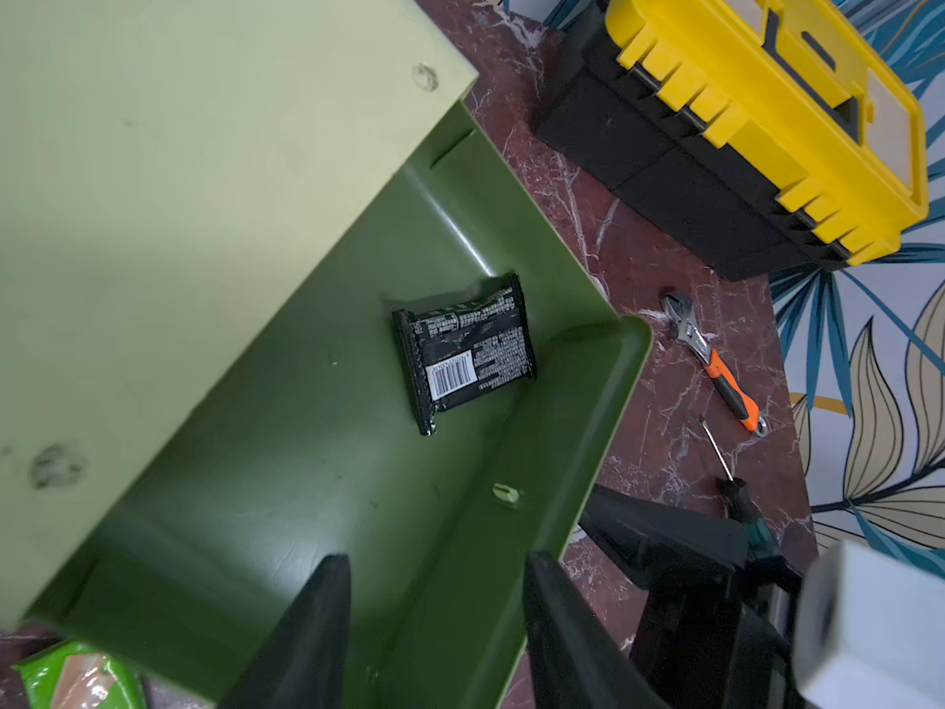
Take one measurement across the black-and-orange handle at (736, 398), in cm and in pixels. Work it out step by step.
Actual span: about 9.5 cm
Opposite edges: (709, 361), (757, 425)
Apparent span = sqrt((757 - 709)^2 + (425 - 361)^2) = 80 px
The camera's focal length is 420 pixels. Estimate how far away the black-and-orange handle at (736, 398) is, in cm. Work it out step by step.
Depth = focal length * actual span / apparent span = 420 * 9.5 / 80 = 49.9 cm
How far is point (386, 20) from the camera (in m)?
0.13
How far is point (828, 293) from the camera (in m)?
0.56
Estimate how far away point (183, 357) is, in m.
0.10
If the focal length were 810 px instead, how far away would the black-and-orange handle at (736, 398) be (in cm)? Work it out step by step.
Depth = focal length * actual span / apparent span = 810 * 9.5 / 80 = 96.2 cm
